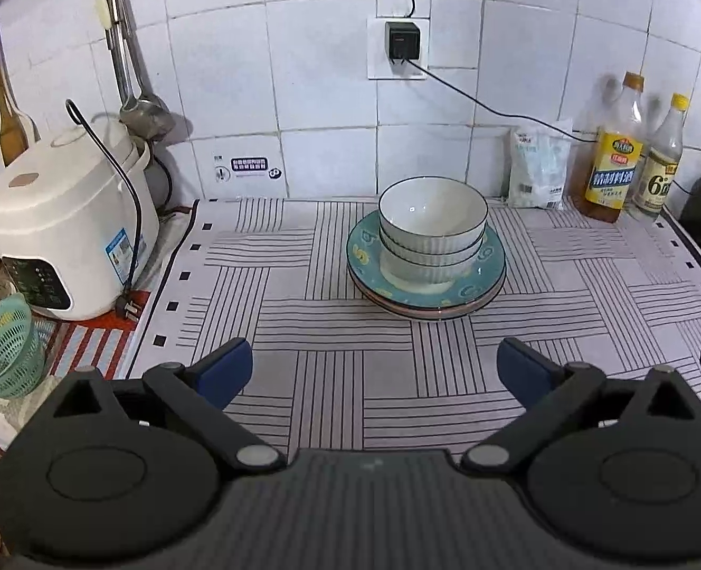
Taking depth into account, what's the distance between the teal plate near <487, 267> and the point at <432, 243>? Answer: 9.1cm
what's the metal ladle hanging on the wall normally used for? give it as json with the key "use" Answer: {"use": "scooping and serving soup or other food"}
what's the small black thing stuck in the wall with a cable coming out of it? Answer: a plug-in power adapter
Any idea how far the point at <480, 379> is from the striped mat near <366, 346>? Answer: 12.8cm
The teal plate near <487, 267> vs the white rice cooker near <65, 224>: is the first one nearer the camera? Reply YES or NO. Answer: NO
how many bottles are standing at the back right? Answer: two bottles
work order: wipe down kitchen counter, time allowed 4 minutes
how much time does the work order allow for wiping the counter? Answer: 4 minutes
